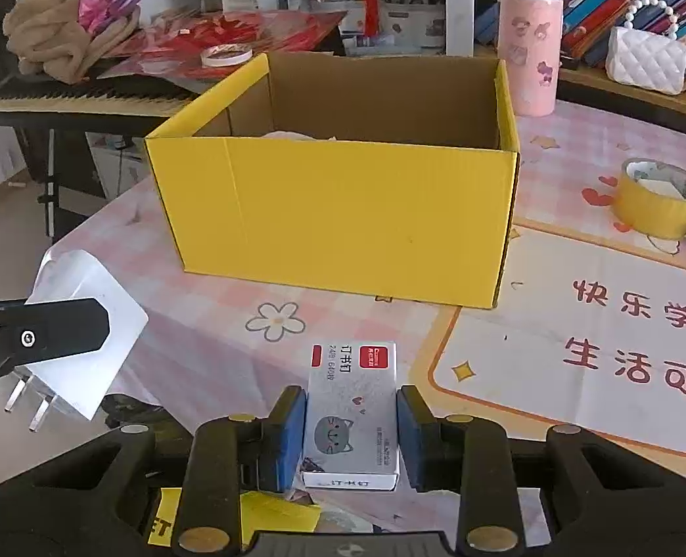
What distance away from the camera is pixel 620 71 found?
0.582 meters

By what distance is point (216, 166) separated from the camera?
0.985 ft

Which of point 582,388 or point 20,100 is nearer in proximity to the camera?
point 582,388

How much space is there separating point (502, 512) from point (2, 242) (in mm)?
2338

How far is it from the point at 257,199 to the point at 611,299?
262 mm

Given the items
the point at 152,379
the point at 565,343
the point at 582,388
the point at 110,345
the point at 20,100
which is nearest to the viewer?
the point at 110,345

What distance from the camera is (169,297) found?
0.354m

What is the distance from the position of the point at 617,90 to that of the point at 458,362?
1.831 feet

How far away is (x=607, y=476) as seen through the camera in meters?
0.073

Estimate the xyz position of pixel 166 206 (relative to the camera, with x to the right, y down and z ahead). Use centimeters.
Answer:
(-12.6, -5.2, 33.4)

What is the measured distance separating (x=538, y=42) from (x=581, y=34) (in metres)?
0.194

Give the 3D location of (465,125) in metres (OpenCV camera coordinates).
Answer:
(0.118, -0.147, 0.448)

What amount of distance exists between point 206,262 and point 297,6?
75.9 cm

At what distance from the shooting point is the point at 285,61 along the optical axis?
45.3 cm

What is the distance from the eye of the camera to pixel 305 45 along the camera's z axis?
69.2cm

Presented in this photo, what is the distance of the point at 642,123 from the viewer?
58.2cm

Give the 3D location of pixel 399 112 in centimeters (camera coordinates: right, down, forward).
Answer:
(5.5, -16.1, 45.7)

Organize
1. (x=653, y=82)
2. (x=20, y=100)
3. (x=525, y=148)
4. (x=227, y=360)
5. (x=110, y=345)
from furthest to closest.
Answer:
1. (x=20, y=100)
2. (x=653, y=82)
3. (x=525, y=148)
4. (x=227, y=360)
5. (x=110, y=345)

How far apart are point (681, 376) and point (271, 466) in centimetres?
29.2

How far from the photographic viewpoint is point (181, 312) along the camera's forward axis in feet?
1.120

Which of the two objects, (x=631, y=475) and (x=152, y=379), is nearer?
(x=631, y=475)

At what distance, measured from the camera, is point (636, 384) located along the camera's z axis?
26.5 centimetres

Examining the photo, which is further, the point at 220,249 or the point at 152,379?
the point at 152,379
